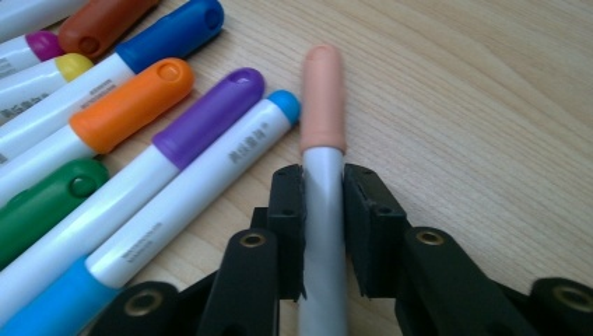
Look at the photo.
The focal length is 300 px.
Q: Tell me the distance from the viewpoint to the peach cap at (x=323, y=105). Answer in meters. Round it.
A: It's about 0.10 m away.
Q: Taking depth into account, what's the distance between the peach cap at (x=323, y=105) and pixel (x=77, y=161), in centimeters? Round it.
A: It comes to 9 cm.
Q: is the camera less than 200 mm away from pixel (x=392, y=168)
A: yes
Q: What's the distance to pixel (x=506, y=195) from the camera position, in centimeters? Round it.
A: About 11 cm.
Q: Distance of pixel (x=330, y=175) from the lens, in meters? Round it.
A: Close to 0.09 m.
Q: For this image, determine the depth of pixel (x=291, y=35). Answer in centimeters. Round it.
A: That's 14 cm.
